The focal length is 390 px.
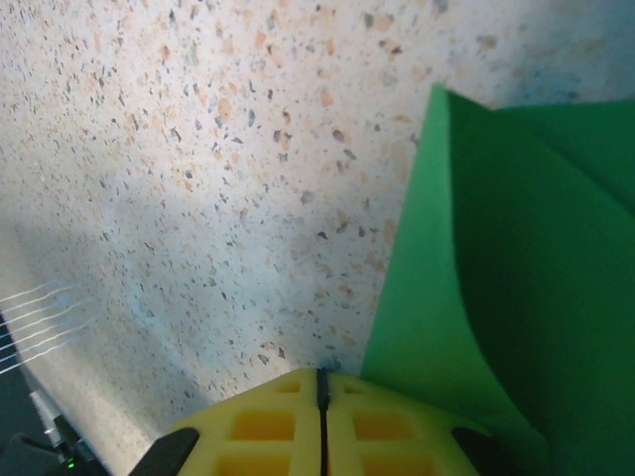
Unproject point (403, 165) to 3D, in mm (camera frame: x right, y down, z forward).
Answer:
(13, -12, 61)

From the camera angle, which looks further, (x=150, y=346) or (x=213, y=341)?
(x=150, y=346)

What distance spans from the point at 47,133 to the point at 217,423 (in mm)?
165

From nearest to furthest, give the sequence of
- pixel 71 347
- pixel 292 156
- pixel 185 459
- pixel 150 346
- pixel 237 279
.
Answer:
pixel 185 459 < pixel 292 156 < pixel 237 279 < pixel 150 346 < pixel 71 347

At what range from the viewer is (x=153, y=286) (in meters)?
0.145

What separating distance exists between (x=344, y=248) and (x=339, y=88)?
0.029 m

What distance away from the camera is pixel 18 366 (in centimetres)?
62.3

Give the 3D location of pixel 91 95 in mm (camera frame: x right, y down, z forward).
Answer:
(-75, -48, 127)

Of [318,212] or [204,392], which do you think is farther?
[204,392]

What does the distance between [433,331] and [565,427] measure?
23 millimetres

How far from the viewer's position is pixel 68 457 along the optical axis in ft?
1.358

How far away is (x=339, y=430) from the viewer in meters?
0.062

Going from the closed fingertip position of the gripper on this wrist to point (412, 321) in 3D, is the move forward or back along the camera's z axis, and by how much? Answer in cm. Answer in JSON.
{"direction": "back", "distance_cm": 2.5}

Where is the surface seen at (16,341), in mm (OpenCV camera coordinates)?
(-431, 142, 547)

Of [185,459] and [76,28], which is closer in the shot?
[185,459]

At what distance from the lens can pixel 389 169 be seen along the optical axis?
6.3 centimetres

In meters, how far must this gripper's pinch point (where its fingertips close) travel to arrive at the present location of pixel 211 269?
0.046

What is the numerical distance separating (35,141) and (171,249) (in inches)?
4.63

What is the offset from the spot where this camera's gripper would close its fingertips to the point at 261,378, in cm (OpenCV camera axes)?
(-1.8, 0.5, 2.1)

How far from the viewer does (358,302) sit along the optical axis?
3.04 inches

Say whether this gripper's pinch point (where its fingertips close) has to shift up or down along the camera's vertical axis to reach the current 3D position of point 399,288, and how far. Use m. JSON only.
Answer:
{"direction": "up", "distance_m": 0.027}

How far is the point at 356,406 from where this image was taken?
70mm

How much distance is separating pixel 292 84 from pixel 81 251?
0.554ft

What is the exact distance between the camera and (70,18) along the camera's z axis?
0.118 meters

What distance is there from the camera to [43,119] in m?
0.166

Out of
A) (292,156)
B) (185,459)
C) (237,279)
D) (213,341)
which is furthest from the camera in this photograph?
(213,341)
